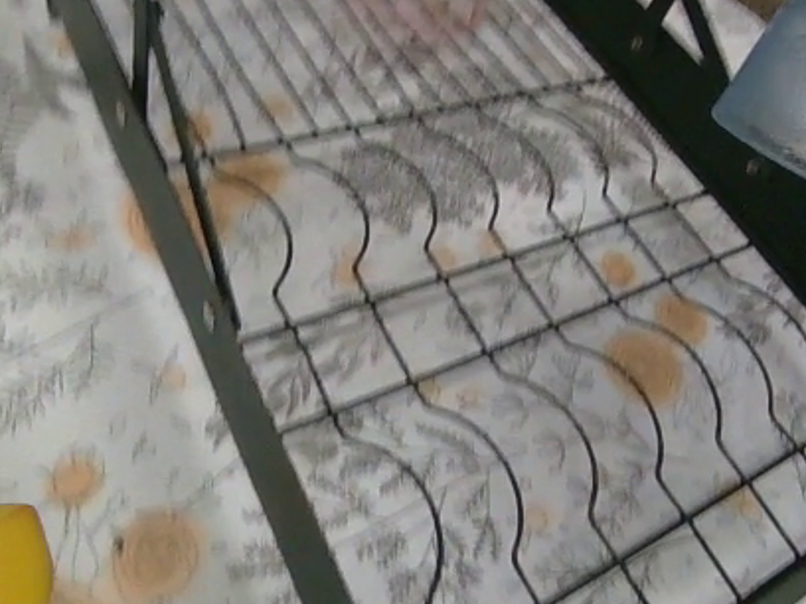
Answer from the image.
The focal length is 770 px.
Find: distance between gripper tips and the rack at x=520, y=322.
Options: 26 cm | 77 cm | 15 cm | 45 cm
-> 26 cm
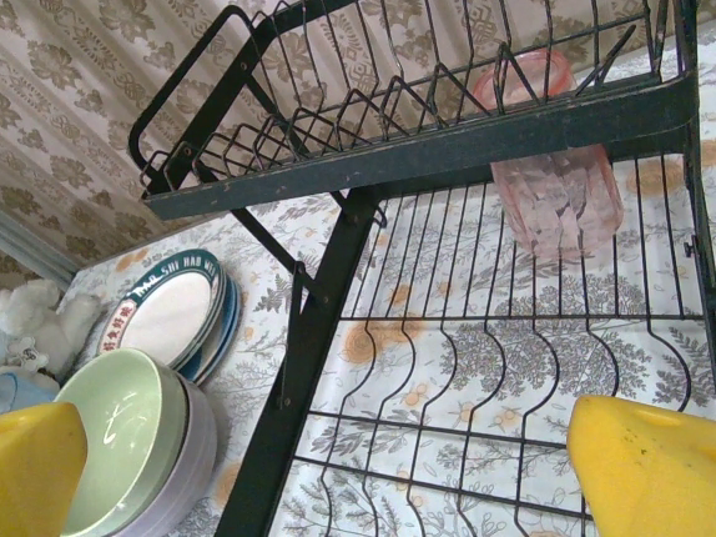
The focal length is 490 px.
Find: distance between gripper tips and the bowl at x=130, y=399.
Options: 19 cm | 13 cm | 44 cm | 29 cm
-> 44 cm
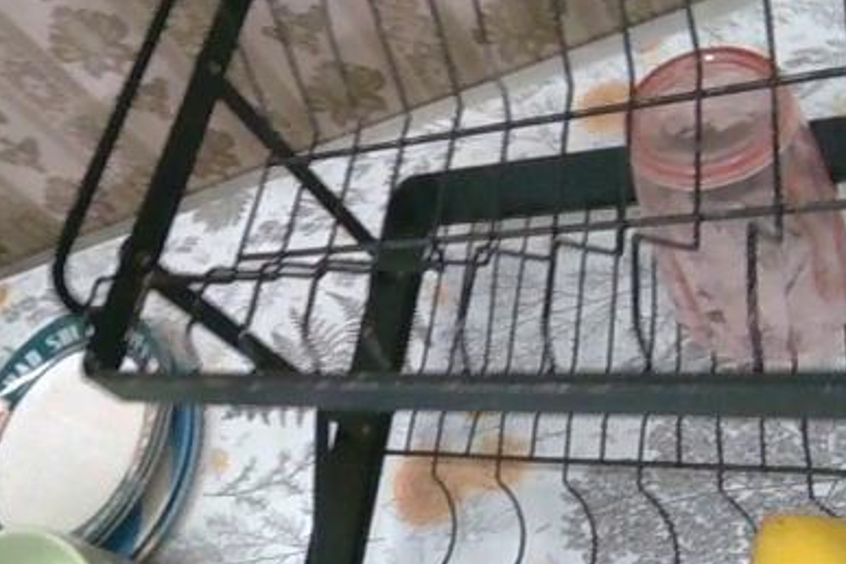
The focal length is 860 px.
Find: distance between gripper tips and the dish rack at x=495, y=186.
Options: 93 cm | 63 cm | 42 cm
-> 42 cm
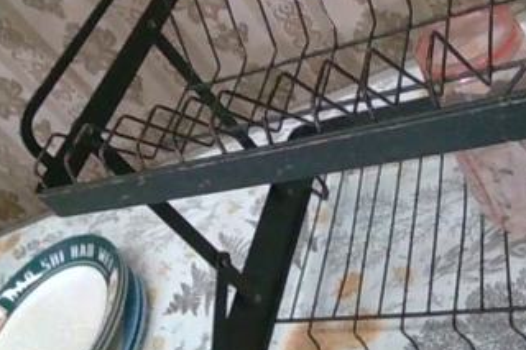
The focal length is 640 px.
Find: distance between gripper tips and the dish rack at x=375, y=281.
Options: 22 cm | 41 cm
-> 41 cm
